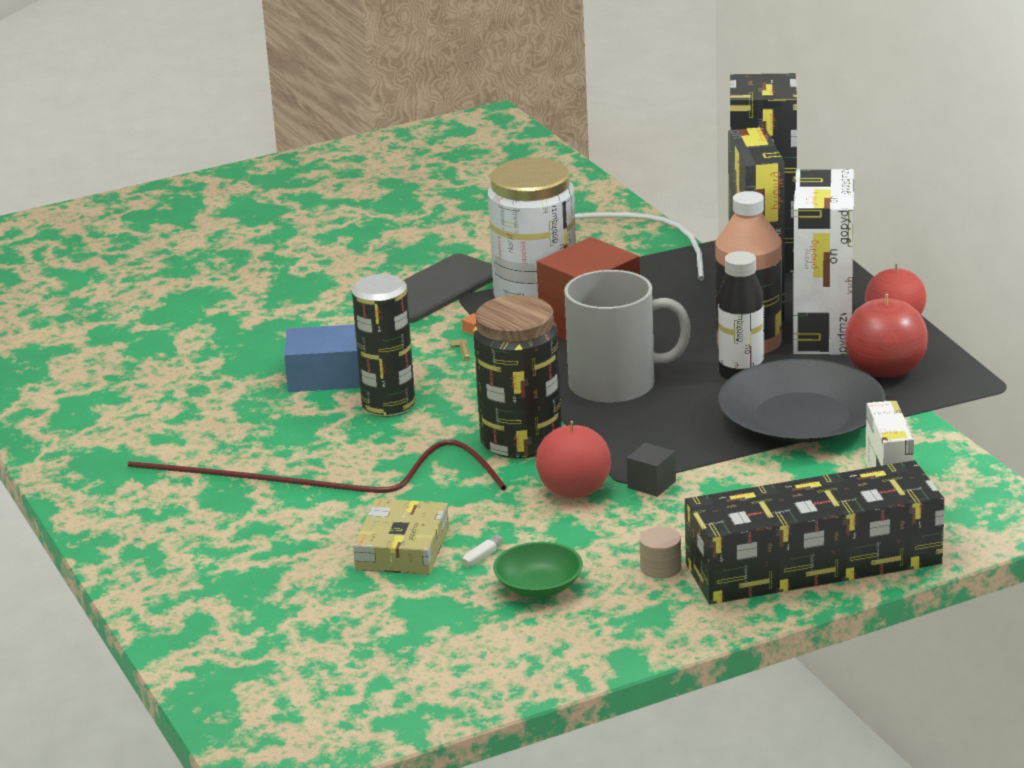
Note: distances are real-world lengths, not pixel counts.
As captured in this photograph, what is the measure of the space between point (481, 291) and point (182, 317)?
0.319 m

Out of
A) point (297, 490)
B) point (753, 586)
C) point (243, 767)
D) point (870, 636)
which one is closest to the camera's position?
point (243, 767)

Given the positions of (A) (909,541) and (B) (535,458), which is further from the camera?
(B) (535,458)

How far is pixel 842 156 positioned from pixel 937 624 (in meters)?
0.592

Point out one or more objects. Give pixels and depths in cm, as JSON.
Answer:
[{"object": "box", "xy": [813, 531], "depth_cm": 221.5}, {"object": "jar", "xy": [516, 374], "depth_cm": 241.3}]

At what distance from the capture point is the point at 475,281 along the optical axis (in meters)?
2.787

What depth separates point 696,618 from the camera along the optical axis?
86.92 inches

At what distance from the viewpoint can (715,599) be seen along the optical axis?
87.53 inches

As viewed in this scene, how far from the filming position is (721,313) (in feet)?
8.365

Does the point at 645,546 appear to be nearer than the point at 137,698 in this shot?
Yes

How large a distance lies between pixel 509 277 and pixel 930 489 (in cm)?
62.8

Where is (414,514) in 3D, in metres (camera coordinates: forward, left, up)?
(2.330, 0.087, -0.117)

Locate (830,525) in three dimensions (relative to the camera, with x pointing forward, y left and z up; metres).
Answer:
(2.216, -0.271, -0.121)

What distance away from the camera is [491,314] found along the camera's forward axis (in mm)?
2423

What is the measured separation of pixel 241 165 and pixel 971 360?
38.30 inches

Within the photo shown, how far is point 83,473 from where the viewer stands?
2478 mm

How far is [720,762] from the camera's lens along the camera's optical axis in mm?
3408

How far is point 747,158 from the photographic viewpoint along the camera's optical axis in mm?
2612
